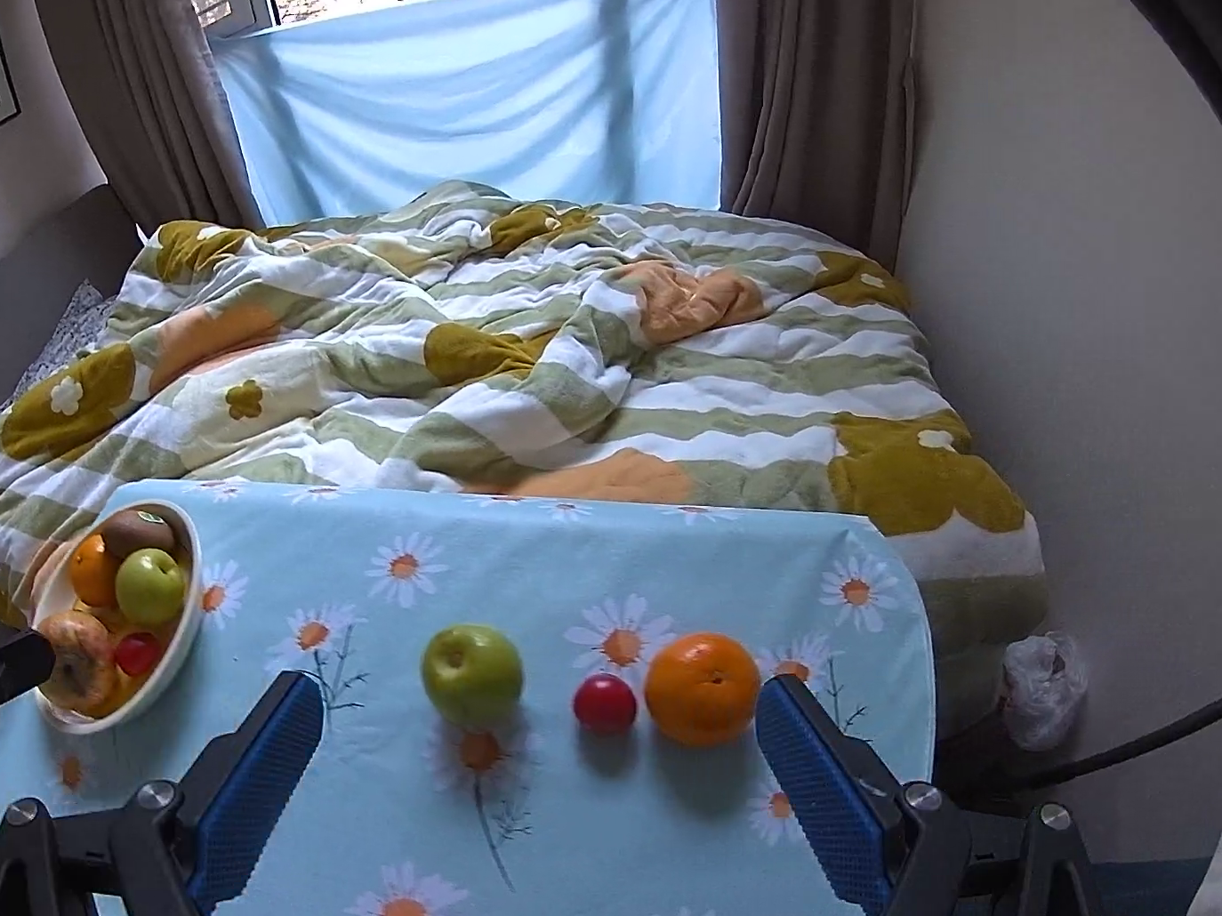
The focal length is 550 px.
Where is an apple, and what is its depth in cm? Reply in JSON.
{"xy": [470, 670], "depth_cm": 25.3}
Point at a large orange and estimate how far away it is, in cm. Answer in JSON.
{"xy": [90, 566], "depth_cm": 31.5}
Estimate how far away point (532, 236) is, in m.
0.981
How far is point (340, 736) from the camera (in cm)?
28.5
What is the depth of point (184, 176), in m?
1.031
